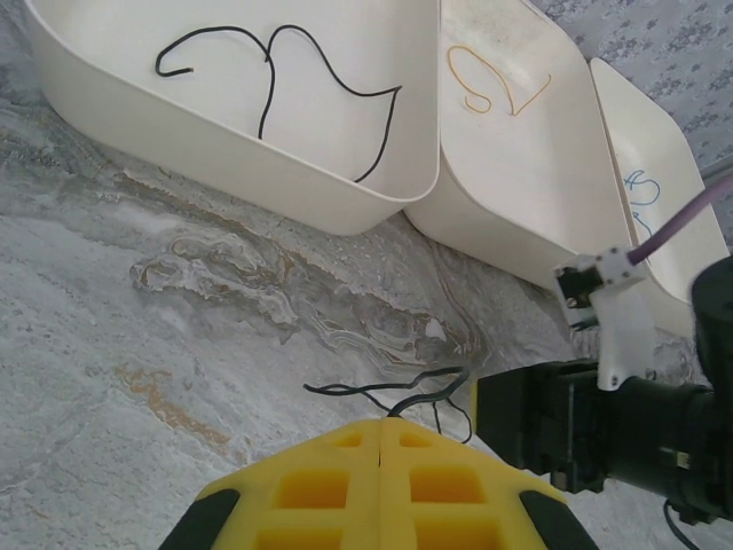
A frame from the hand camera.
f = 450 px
How far is the spot at (496,104) from where the picture was taken?
=> Roughly 55.8 centimeters from the viewpoint.
Which has more distance from the camera: the spot at (296,429) or the spot at (424,180)?
=> The spot at (424,180) is the farther one.
please estimate depth for the spot at (629,243)
=> It's roughly 45.1 centimeters from the lens.
Compare the spot at (308,323) with the spot at (700,130): which one is closer to the camera?
=> The spot at (308,323), I think.
Please give distance of the spot at (424,180) from the spot at (308,323).
=> About 13.0 centimeters.
How far does the camera sit from the spot at (640,324)?
=> It's about 24.6 centimeters away.
Straight-line distance, the spot at (496,104) to the spot at (629,243)?
=> 23.5 centimeters
